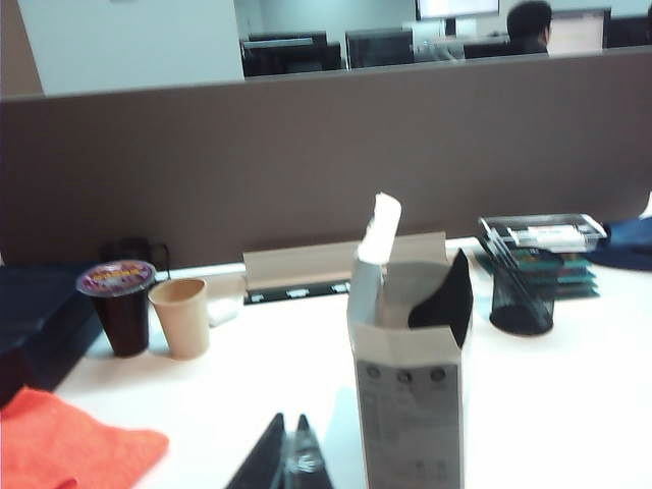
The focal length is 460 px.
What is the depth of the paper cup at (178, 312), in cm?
62.7
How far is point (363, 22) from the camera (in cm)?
411.3
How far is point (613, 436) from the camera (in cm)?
45.4
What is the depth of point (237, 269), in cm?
88.6
